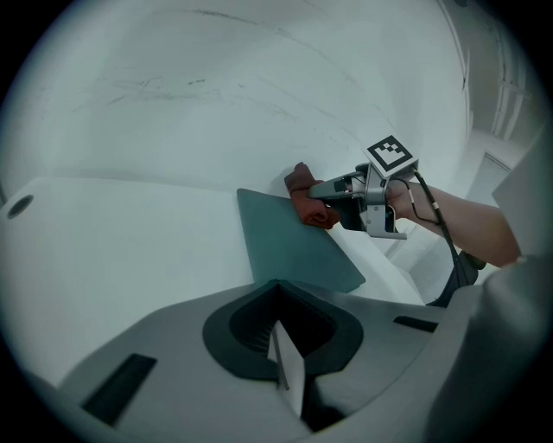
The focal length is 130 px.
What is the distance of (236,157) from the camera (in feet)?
0.71

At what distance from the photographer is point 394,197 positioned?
0.15 metres

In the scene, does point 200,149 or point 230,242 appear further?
point 200,149

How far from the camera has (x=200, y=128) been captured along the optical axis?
0.17 metres

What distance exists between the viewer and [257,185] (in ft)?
0.86

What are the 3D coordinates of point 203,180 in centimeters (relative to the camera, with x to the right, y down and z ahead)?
(-13.6, -7.3, 21.8)

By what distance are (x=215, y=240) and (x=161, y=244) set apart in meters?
0.06

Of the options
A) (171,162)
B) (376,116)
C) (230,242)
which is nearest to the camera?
(230,242)

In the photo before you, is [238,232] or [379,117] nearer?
[238,232]

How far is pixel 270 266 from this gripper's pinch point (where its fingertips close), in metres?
0.04

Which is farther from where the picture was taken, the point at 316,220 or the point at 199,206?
the point at 316,220

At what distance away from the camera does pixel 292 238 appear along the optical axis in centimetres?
18.5

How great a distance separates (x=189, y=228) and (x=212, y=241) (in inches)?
1.38

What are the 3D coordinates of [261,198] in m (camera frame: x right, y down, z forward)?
(-0.030, -0.041, 0.247)

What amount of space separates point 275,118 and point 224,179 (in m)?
0.15

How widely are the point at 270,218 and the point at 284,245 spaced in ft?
0.18

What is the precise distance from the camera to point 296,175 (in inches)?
10.14

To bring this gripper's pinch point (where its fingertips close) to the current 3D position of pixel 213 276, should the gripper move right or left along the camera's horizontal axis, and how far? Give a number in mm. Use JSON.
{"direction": "left", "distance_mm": 70}

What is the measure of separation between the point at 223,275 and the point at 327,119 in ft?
1.04

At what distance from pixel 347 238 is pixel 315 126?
0.26 m

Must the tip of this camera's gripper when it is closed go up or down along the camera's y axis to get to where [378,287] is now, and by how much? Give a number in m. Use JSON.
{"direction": "down", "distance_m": 0.070}

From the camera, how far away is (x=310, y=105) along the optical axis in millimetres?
193

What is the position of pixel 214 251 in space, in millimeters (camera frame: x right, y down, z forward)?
(-70, 36, 137)

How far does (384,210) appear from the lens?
0.16 metres

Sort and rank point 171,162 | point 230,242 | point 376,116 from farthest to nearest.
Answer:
point 376,116 → point 171,162 → point 230,242

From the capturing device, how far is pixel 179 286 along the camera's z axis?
9.3 centimetres

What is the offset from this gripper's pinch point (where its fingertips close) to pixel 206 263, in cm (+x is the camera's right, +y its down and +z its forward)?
(-8.0, -0.8, 1.2)
